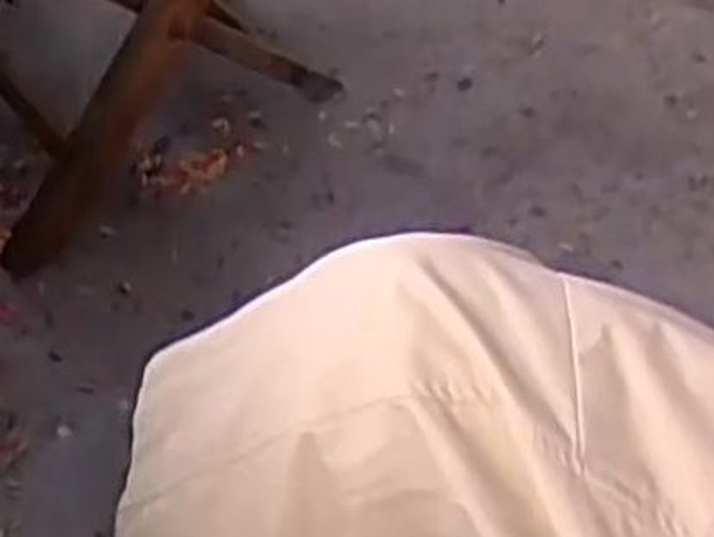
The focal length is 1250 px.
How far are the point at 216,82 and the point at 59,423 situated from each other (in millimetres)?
403

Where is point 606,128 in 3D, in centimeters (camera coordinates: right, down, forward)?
(26.4, -14.8, 132.0)

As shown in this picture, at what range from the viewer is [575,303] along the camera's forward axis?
1.689 feet

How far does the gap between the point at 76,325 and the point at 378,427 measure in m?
0.717

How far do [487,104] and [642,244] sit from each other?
0.757 feet

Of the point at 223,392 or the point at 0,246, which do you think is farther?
the point at 0,246

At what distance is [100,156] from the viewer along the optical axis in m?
1.231

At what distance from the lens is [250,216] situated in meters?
1.261

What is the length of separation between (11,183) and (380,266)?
2.703ft

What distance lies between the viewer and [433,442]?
0.494m

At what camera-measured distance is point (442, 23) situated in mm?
1338

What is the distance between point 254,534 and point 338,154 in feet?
2.610

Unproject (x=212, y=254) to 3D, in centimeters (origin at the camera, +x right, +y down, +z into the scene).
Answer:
(-14.1, -1.4, 123.1)

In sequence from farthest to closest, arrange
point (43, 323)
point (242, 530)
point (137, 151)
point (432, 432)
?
point (137, 151)
point (43, 323)
point (242, 530)
point (432, 432)

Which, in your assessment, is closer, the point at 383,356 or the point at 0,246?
the point at 383,356

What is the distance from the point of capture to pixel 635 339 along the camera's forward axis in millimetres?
506

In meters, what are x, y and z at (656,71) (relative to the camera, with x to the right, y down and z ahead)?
(0.336, -0.221, 1.392)

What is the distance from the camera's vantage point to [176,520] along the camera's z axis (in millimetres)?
582

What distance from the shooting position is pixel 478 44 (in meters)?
1.348

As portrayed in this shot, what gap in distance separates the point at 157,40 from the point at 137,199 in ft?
0.621

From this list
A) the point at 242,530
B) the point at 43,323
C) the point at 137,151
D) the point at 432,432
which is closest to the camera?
the point at 432,432

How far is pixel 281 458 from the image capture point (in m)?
0.539

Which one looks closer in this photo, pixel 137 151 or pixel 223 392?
pixel 223 392
